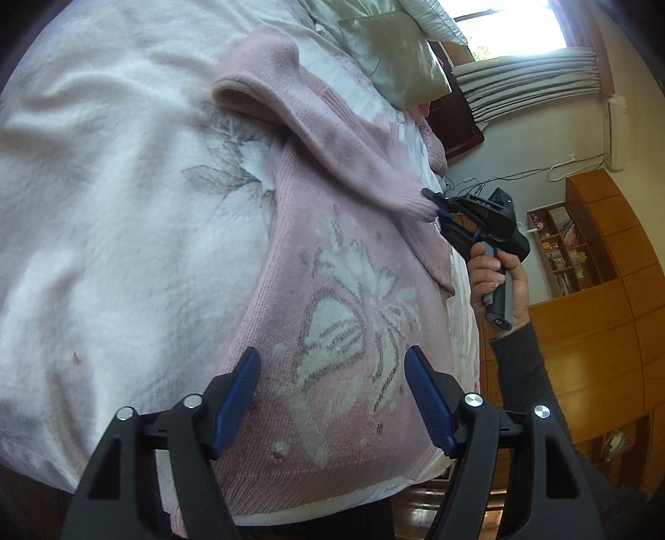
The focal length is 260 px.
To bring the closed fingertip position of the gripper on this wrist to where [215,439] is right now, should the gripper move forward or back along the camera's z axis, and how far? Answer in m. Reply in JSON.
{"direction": "back", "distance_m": 0.071}

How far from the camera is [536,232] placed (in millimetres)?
2094

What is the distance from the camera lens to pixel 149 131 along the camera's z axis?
0.308 ft

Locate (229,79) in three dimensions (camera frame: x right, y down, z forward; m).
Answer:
(-0.074, -0.145, 0.128)

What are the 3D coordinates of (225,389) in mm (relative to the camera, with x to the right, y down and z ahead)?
(-38, 39, 80)

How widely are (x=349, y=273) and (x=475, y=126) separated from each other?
208.7 centimetres

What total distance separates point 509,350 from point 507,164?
2.390 m

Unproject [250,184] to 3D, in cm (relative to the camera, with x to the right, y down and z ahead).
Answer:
(-5.7, -6.8, 16.2)

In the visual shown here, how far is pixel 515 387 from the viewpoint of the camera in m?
0.298

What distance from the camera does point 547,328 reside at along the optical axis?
137.4 centimetres

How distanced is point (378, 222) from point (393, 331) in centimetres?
14.0

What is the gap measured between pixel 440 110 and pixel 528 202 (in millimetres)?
1551

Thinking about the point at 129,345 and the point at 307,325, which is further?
the point at 307,325

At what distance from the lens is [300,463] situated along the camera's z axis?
143 mm

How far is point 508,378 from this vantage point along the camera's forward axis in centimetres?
30.9

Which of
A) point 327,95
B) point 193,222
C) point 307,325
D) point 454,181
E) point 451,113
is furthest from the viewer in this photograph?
point 454,181

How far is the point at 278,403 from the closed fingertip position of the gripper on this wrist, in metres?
0.049

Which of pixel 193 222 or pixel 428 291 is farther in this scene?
pixel 428 291

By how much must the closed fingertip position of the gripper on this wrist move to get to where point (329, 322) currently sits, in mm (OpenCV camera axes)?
(-2, -4, 60)

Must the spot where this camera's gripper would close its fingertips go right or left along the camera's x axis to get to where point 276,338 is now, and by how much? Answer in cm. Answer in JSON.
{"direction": "left", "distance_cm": 3.2}

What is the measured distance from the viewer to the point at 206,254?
4.80 inches

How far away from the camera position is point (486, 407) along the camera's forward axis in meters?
0.066

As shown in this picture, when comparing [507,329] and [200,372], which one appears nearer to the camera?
[200,372]

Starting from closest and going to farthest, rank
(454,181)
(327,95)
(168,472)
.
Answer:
1. (168,472)
2. (327,95)
3. (454,181)

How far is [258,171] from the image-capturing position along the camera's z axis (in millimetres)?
172

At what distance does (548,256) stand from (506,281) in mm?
2572
